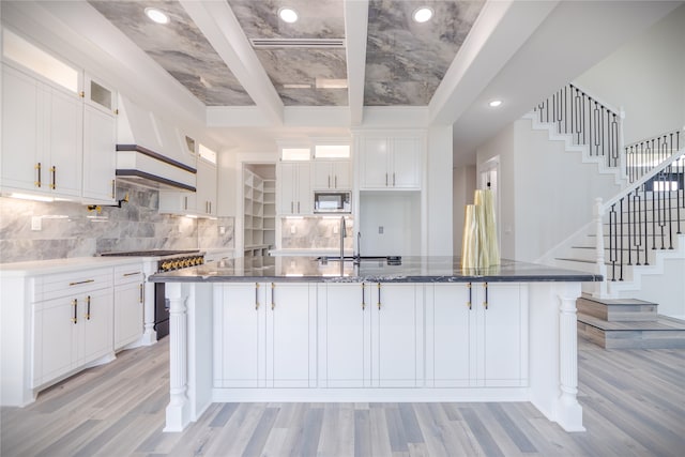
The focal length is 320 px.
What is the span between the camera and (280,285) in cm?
222

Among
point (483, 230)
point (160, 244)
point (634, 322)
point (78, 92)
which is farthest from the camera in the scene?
point (160, 244)

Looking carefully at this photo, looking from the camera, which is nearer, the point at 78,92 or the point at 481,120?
the point at 78,92

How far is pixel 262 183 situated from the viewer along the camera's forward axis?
7.28 metres

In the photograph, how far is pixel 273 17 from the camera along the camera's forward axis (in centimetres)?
255

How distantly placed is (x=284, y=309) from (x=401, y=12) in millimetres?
2415

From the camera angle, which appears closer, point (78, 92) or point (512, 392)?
point (512, 392)

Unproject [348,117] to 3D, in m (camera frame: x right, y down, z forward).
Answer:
(0.08, -1.54, 4.46)

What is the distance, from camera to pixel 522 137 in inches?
205

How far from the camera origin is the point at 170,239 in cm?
474

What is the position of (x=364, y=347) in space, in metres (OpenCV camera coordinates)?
(0.15, 0.82, 2.22)

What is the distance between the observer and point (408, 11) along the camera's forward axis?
2.49m

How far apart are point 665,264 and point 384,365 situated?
13.1ft

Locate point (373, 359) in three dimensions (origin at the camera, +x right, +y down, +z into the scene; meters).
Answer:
(0.21, 0.90, 2.22)

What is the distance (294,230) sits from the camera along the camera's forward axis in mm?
5465

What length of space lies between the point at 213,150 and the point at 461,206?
20.2 ft

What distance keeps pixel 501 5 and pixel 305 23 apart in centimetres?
146

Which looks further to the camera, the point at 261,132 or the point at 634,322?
the point at 261,132

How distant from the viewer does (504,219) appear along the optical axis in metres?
5.62

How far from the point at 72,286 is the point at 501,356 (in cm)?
321

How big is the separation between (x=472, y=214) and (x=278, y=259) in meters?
1.51

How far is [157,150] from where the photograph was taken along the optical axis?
148 inches

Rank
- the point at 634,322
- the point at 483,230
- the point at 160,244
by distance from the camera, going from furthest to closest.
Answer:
the point at 160,244 → the point at 634,322 → the point at 483,230
